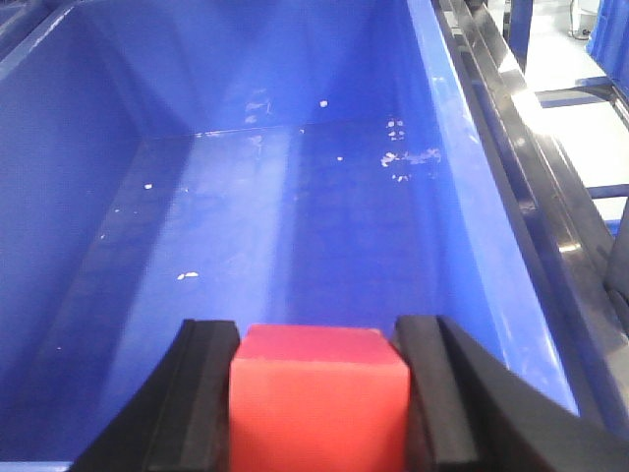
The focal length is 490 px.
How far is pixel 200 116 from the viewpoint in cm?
58.7

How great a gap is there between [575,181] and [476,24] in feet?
1.206

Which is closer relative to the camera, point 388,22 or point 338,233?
point 338,233

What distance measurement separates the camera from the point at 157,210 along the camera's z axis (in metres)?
0.509

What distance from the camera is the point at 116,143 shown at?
1.799 ft

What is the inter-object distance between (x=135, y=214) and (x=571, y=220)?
408 millimetres

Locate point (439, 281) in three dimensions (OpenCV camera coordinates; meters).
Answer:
(0.084, 0.042, 0.329)

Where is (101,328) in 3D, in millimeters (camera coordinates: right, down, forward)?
(-176, 91, 407)

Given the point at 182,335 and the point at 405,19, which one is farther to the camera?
the point at 405,19

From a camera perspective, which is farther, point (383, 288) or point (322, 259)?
point (322, 259)

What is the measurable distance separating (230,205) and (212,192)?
0.033 m

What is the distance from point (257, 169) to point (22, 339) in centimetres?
27.0

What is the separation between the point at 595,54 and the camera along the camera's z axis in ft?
3.007

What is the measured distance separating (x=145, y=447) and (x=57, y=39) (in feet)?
1.628

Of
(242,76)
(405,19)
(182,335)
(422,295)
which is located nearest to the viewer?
(182,335)

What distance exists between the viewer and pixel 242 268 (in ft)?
1.427

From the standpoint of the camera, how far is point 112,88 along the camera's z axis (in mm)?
551

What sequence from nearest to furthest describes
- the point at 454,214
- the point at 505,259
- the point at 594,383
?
the point at 505,259 → the point at 454,214 → the point at 594,383

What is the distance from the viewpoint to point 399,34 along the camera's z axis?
1.568 ft

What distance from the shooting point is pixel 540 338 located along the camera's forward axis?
0.546ft

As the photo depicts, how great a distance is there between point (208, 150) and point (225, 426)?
0.520m

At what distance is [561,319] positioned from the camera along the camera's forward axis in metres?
0.348

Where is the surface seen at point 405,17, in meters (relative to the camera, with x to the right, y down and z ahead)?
(0.077, -0.172, 0.418)
